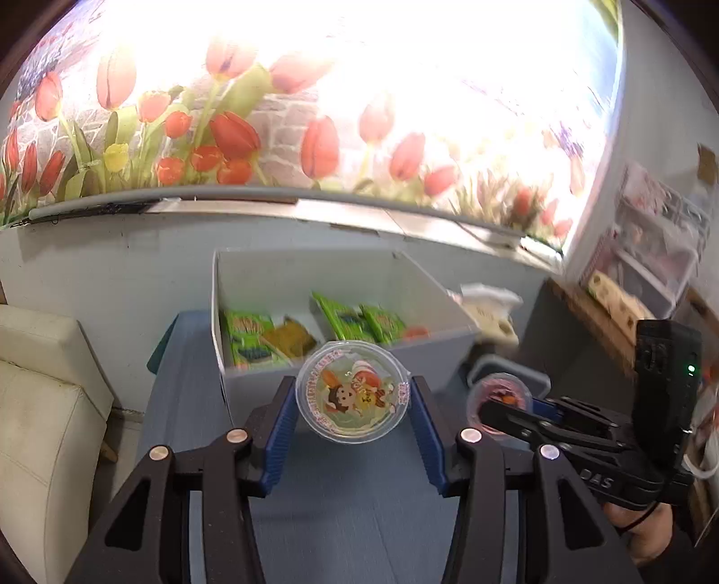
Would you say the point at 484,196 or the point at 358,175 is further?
the point at 484,196

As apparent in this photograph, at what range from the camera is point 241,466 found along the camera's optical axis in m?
0.071

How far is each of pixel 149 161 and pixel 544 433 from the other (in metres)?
0.538

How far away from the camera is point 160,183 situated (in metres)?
0.309

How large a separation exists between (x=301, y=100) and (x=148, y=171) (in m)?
0.252

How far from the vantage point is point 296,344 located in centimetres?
34.7

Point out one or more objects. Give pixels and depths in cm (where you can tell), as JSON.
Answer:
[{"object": "white sofa", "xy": [41, 404]}, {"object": "white box", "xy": [299, 280], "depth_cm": 40.0}, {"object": "brown packet", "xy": [290, 337], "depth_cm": 35.0}, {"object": "clear jelly cup", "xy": [353, 392]}]

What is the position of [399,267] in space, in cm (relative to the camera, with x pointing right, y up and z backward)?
(7.4, 7.2, -44.8)

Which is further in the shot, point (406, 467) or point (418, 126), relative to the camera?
point (418, 126)

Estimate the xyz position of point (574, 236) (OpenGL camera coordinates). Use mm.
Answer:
(647, 217, -604)

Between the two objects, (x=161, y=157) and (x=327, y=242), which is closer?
(x=161, y=157)

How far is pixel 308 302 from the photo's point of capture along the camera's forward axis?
42.6 cm

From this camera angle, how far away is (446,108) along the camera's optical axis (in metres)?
0.351

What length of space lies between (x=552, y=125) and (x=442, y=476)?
700 millimetres

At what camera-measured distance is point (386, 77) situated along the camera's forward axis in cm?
30.2

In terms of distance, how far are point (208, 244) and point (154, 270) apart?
0.132 metres

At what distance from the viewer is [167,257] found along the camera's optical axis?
417mm

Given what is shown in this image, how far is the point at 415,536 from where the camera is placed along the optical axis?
203mm
